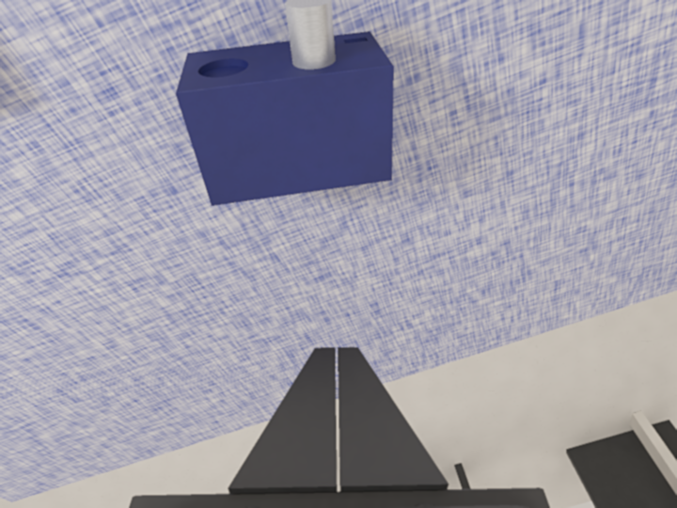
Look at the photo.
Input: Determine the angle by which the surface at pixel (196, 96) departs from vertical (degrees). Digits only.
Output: 90
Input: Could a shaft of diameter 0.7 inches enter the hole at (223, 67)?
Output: Yes.
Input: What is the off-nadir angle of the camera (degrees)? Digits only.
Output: 43
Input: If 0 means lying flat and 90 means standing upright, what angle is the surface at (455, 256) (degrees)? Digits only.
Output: 0
